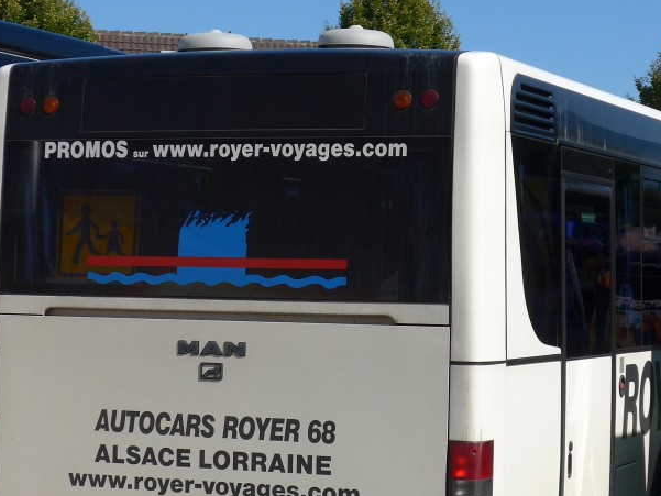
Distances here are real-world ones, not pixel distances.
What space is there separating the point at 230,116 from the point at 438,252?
1235 millimetres

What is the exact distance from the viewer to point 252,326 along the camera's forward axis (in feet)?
24.4

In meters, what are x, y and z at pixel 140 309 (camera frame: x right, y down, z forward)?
(-0.89, 0.29, 7.65)

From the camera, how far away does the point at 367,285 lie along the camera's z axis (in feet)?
23.7

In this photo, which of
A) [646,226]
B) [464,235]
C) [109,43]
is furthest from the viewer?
[109,43]

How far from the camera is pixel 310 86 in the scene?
24.4 ft

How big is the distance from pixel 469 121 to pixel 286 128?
34.9 inches

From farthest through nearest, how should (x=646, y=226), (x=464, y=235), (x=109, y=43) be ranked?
(x=109, y=43)
(x=646, y=226)
(x=464, y=235)

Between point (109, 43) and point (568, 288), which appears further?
point (109, 43)

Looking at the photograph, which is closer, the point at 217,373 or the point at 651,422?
the point at 217,373

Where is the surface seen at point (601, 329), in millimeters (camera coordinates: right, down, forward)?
(1386, 417, 8264)

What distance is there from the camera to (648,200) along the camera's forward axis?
9.08 m

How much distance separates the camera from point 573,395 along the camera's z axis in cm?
786

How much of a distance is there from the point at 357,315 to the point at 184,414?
3.20 feet

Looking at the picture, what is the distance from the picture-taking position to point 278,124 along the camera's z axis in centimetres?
748

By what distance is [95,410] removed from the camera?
25.3 ft

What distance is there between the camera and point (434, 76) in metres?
7.19

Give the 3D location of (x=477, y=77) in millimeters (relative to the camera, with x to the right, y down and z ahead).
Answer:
(649, -750, 7136)

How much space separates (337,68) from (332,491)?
191 centimetres

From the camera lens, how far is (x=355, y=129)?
24.1ft

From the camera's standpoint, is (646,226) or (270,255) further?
(646,226)

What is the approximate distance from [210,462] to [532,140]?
2100 millimetres

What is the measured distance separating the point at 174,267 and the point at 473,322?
4.95ft
